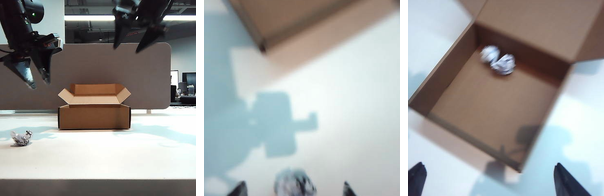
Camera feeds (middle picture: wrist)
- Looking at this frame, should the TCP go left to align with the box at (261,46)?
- yes
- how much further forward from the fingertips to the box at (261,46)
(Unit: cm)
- Approx. 14.5 cm.
